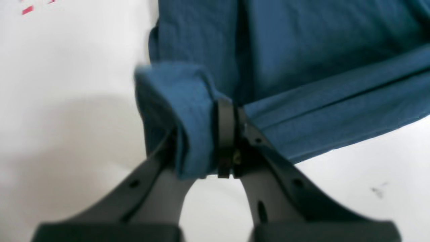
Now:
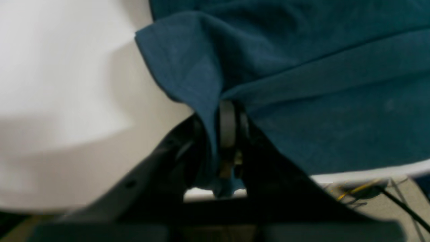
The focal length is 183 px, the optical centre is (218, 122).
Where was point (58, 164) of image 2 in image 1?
out of view
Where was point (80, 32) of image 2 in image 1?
[101, 190]
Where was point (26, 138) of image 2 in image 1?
out of view
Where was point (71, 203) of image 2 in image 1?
out of view
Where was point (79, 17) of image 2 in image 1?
[102, 182]
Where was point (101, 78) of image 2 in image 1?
hidden
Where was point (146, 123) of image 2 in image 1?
out of view
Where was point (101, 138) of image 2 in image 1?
out of view
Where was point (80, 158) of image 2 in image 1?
out of view
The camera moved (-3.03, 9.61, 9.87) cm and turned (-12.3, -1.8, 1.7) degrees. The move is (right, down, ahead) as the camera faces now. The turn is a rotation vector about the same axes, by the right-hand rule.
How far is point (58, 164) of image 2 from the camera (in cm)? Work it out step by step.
Same point in image 1: out of view, so can't triangulate
Estimated depth: about 15.1 cm
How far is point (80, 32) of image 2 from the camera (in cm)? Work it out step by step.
Same point in image 1: (101, 190)
Lens distortion: small
With the camera's turn undone = (101, 190) rotated by (12.3, 1.8, -1.7) degrees = (116, 150)
Parallax in y = 150 - 32 = 118 px
Pixels from centre = 150 - 122 = 28 px
Depth = (focal length * move down - pixels from centre * move ahead) / parallax = (183 * 9.61 - 28 * 9.87) / 118 = (1758.63 - 276.36) / 118 = 1482.27 / 118 = 12.6 cm
